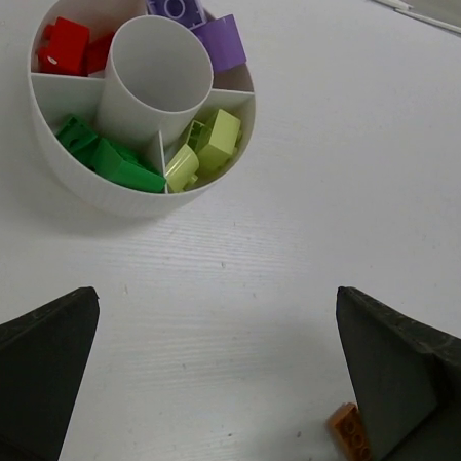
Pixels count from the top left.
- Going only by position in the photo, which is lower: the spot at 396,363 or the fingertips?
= The spot at 396,363
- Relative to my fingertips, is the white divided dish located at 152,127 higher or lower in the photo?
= Higher
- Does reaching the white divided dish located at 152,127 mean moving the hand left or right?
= left
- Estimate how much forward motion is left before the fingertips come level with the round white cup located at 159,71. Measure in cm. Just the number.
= 18.5
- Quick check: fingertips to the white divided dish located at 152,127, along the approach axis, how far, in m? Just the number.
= 0.137
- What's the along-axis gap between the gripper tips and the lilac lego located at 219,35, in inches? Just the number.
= 8.1
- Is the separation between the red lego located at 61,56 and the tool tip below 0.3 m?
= Yes
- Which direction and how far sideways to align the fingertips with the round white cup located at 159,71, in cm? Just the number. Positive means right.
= -4.1
